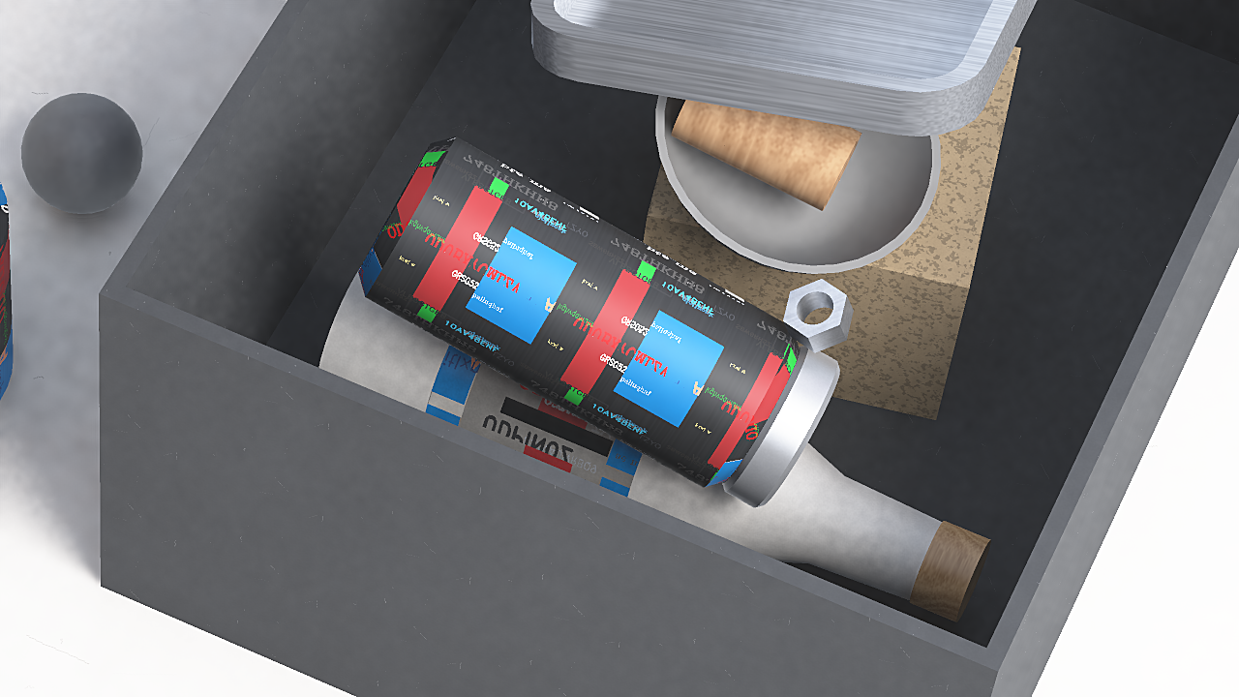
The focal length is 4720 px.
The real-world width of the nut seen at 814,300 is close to 0.02 m.
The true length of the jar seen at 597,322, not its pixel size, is 0.15 m.
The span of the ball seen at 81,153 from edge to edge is 0.04 m.
